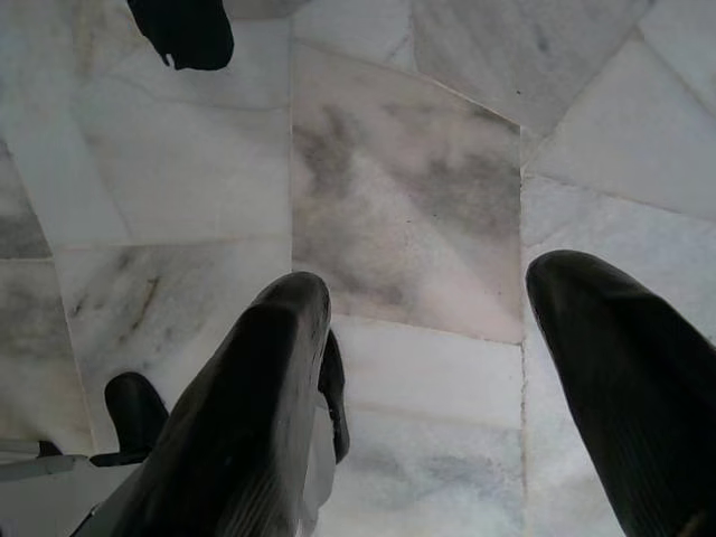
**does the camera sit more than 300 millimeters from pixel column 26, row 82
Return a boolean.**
True

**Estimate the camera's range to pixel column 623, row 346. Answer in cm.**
Approx. 6.7 centimeters

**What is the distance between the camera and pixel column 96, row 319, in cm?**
Approx. 65.6 centimeters

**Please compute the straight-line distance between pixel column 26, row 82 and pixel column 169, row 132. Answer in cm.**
Approx. 23.7 centimeters

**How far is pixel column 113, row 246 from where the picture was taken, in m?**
Approx. 0.656 meters

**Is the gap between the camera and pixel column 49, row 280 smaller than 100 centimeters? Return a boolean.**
True

